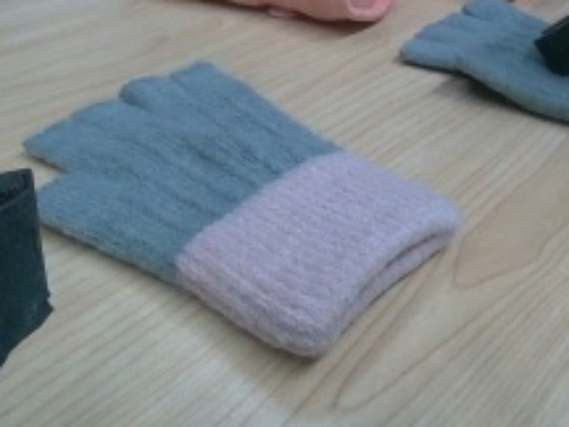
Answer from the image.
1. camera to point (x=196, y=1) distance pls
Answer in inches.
~14.9 inches
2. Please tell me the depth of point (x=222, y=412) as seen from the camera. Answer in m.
~0.146 metres
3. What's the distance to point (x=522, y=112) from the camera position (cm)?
~26.9 centimetres
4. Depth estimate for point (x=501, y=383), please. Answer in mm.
~154 millimetres
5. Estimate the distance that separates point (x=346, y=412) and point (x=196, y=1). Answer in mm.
~311 millimetres
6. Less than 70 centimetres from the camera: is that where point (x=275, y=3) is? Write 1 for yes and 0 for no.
1
